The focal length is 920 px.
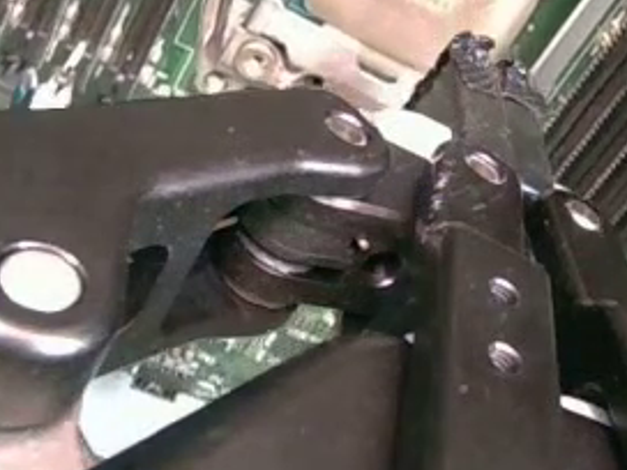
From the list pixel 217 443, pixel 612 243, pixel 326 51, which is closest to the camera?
pixel 217 443

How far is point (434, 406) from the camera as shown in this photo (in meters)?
0.074

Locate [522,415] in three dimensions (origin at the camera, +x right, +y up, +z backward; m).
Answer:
(0.017, -0.015, -0.076)

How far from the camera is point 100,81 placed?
0.658 feet

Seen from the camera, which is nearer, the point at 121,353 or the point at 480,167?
the point at 121,353

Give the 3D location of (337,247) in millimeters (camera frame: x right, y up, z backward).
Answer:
(3, -1, -111)

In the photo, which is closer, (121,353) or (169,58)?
(121,353)

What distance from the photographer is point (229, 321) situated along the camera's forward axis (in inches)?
4.26

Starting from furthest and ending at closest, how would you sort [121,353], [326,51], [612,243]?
1. [326,51]
2. [612,243]
3. [121,353]

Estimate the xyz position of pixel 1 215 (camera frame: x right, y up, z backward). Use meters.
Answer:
(-0.024, 0.002, -0.075)

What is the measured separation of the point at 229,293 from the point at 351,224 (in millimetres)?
16

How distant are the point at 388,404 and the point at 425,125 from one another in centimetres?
6.1

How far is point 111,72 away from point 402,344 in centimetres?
13.4

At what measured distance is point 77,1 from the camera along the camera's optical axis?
19.5 centimetres

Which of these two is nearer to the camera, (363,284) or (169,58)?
(363,284)

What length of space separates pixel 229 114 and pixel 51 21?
0.360 ft

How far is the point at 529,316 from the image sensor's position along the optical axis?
0.294ft

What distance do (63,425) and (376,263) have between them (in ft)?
0.165

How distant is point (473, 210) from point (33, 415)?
0.189ft

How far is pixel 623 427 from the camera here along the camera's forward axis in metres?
0.088

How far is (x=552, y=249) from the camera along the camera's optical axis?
115 millimetres

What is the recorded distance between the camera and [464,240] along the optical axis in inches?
3.81

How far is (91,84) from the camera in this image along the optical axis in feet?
0.653
